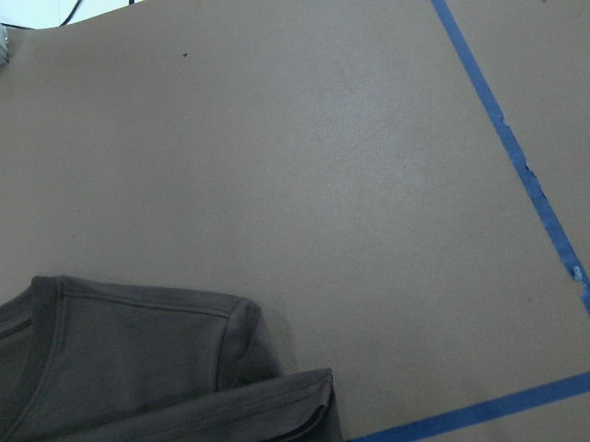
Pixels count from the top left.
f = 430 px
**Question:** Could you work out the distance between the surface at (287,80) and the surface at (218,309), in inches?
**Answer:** Somewhere around 7.5 inches.

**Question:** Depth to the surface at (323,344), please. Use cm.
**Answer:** 27.3 centimeters, roughly.

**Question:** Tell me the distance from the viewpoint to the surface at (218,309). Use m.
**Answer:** It's roughly 0.289 meters from the lens.

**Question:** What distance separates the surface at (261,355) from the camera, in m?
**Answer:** Around 0.275 meters.

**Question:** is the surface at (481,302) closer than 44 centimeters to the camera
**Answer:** Yes.

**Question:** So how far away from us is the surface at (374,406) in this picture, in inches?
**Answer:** I'd estimate 10.1 inches.

